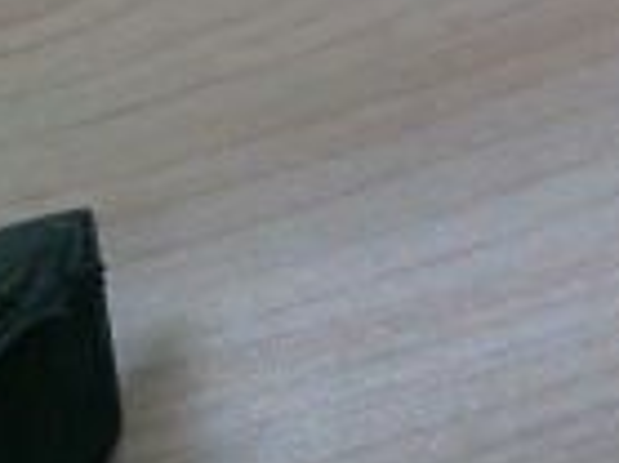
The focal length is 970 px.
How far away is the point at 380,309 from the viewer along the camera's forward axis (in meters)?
0.101

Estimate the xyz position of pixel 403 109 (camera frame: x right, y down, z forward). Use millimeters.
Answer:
(11, -14, 110)

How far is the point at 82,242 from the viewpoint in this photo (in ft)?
0.272

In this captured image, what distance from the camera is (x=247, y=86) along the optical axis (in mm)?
115

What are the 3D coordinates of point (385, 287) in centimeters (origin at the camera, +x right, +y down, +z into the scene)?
(0.8, 0.6, 10.2)

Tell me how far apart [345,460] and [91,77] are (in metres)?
0.055

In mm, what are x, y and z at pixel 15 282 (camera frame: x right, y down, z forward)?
(-21, 4, 77)

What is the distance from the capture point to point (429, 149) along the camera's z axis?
10.8 cm

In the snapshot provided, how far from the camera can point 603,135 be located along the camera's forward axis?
0.343 feet

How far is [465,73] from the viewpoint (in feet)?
0.364

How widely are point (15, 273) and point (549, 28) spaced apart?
0.066 metres

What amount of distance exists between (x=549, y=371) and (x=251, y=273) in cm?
3.3

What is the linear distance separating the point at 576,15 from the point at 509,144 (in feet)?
0.064

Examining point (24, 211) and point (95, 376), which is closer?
point (95, 376)

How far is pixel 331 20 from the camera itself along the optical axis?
0.117 metres

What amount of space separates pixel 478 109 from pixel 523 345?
2.8cm

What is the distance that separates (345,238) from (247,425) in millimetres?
22

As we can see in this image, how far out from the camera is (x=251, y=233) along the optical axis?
10.7 centimetres

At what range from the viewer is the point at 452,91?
0.362 ft

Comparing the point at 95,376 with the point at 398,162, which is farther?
the point at 398,162
